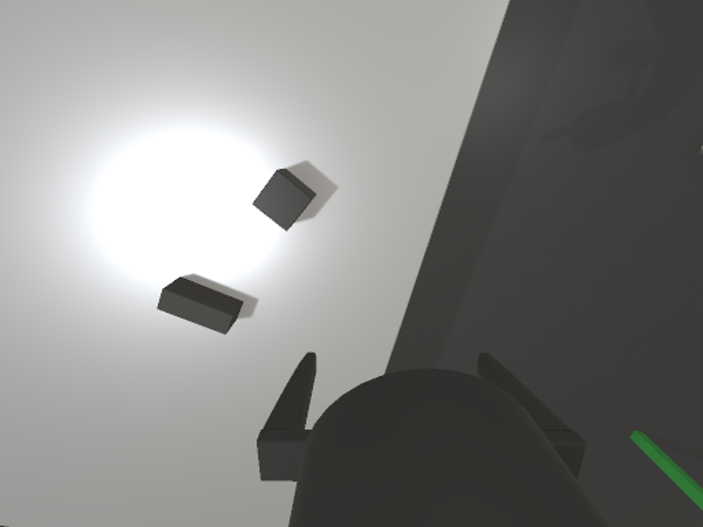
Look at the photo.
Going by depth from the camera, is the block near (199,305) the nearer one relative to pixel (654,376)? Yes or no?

yes

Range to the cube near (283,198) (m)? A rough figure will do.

The cube near (283,198) sits about 0.34 meters away.

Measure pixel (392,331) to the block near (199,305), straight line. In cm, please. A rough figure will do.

~26 centimeters

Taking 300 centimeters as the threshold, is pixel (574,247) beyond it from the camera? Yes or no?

no

